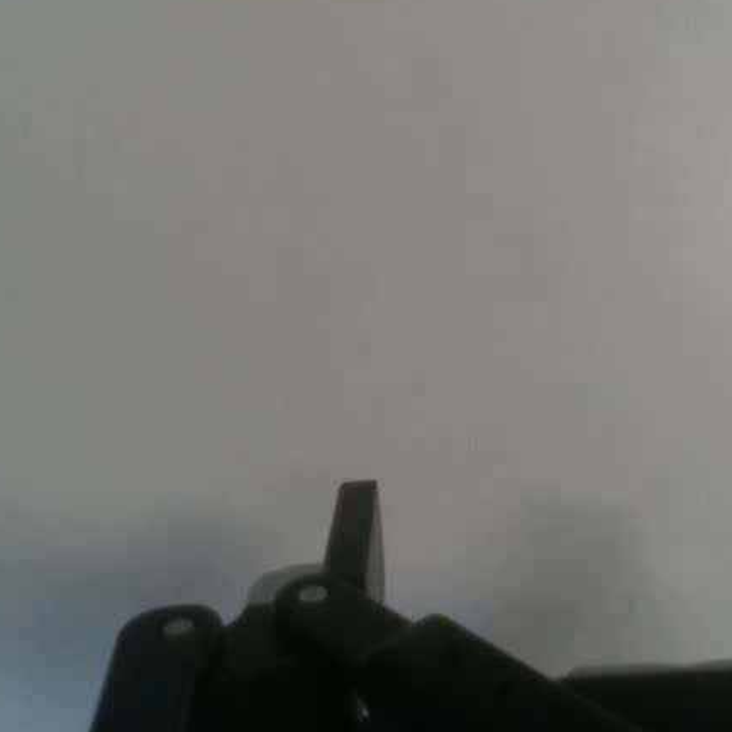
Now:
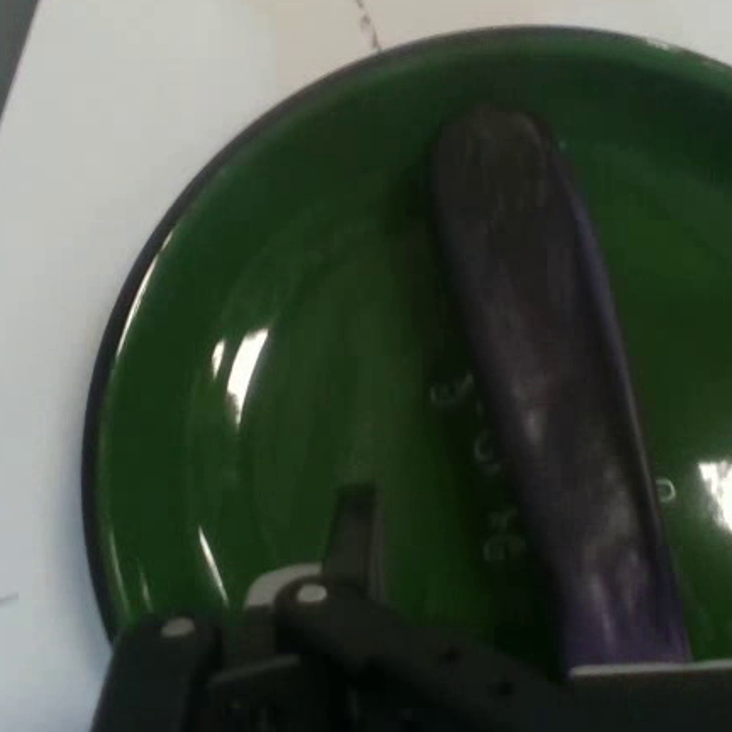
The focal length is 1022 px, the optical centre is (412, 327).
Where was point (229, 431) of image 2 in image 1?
out of view
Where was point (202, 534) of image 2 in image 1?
out of view
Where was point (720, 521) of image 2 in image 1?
out of view
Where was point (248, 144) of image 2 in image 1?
out of view
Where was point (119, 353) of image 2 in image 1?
out of view
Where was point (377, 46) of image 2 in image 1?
out of view
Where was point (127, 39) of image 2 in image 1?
out of view
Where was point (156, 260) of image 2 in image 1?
out of view
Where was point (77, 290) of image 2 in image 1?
out of view
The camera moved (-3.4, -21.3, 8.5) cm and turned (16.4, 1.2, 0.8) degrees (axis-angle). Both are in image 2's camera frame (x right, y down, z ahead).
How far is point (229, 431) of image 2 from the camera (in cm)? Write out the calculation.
Match in image 1: out of view, so can't triangulate
Depth by eye ≈ 27.2 cm
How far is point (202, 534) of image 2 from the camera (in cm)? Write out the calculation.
Match in image 1: out of view, so can't triangulate
Depth by eye ≈ 26.1 cm
